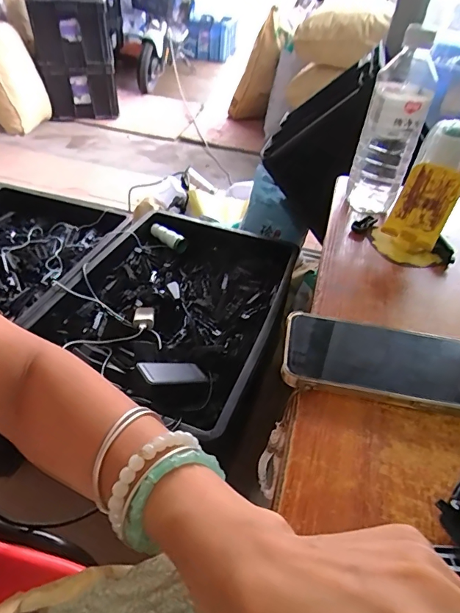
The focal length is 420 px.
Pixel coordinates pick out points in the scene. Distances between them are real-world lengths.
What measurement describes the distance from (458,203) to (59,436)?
652mm

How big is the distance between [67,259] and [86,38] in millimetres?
1870

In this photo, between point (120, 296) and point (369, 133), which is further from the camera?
point (120, 296)

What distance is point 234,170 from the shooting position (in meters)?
2.11

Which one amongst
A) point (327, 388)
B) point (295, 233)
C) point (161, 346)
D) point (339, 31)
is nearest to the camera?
point (327, 388)

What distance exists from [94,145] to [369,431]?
8.249 ft

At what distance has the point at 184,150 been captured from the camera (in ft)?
7.72

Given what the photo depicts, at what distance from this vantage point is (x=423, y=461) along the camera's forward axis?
11.67 inches

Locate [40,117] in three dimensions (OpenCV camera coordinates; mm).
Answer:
(-1084, -1084, 2412)

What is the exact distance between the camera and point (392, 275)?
47.4 cm

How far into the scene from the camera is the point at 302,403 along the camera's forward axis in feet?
1.06

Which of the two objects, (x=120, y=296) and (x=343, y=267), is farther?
(x=120, y=296)

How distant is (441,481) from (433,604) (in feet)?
0.59

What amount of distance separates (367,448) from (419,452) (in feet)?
0.12

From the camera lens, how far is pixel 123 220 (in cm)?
107.5

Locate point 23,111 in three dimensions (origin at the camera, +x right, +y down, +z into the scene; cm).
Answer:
(-111.7, -105.3, 227.4)

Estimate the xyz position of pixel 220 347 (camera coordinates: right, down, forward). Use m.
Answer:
(-0.018, 0.080, 0.822)

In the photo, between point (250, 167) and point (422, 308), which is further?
point (250, 167)

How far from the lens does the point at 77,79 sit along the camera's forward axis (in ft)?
7.88

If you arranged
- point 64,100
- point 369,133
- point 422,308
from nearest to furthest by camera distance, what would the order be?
point 422,308 < point 369,133 < point 64,100

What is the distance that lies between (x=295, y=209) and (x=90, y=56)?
1.95 metres

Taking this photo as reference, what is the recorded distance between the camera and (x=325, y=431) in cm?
30.7

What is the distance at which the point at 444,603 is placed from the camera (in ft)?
0.43
